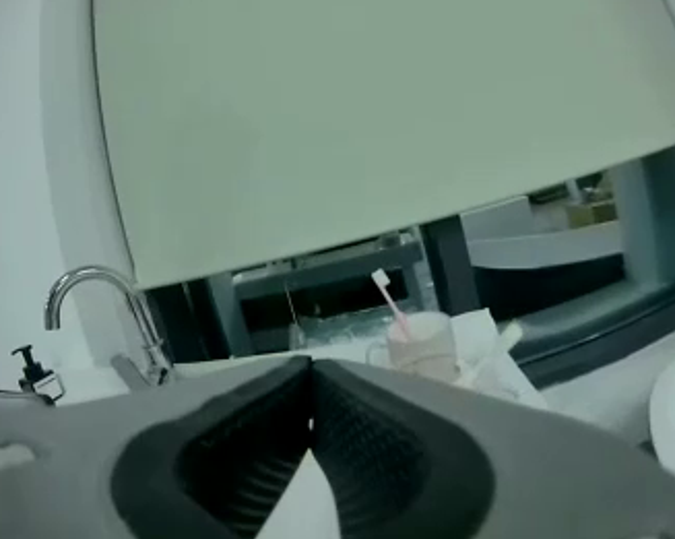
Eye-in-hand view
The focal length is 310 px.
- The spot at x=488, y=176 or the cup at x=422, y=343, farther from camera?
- The spot at x=488, y=176
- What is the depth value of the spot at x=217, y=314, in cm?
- 109.8 cm
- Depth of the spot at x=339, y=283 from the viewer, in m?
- 1.321 m
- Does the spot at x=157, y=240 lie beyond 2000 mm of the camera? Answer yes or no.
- No
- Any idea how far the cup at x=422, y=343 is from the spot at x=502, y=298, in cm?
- 100.4 cm
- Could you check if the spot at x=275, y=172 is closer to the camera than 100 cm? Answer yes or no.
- Yes
